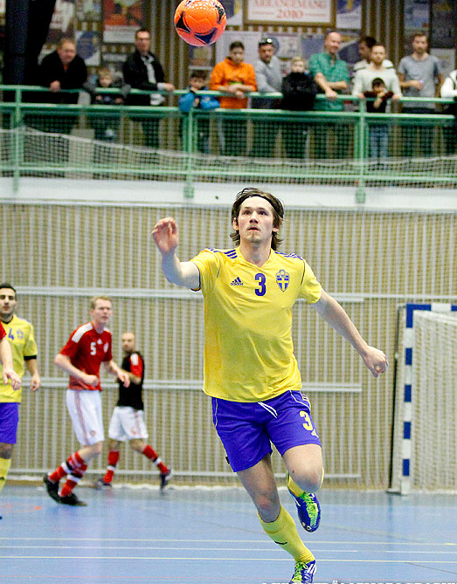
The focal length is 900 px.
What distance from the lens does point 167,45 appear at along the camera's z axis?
17847mm

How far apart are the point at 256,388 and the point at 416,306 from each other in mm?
7850

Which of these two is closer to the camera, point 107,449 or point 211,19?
point 211,19

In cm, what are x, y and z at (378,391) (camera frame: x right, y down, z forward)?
(233, 154, 1398)

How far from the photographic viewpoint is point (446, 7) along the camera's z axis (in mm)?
18052

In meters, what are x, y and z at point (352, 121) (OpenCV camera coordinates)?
(1.97, -2.71, 14.34)

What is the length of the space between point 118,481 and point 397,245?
5.67 m

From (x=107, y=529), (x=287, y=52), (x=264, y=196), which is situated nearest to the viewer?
(x=264, y=196)

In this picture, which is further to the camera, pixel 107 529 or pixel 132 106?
pixel 132 106

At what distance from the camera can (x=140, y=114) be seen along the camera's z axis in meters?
14.1

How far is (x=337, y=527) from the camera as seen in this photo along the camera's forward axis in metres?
9.57

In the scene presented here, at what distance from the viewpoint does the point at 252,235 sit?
18.5 feet

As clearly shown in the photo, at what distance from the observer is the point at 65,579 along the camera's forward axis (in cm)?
629

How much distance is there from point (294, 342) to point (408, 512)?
3.91 metres

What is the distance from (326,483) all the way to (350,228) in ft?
13.1

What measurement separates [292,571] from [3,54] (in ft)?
36.7

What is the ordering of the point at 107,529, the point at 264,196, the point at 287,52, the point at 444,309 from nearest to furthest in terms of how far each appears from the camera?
the point at 264,196 → the point at 107,529 → the point at 444,309 → the point at 287,52

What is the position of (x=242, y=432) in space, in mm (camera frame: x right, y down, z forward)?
(87, 871, 5585)

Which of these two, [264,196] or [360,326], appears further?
[360,326]

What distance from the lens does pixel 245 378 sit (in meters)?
5.62

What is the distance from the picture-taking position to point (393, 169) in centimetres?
1421

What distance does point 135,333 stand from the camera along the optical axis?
14050 mm

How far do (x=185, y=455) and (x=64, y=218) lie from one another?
4.13 meters
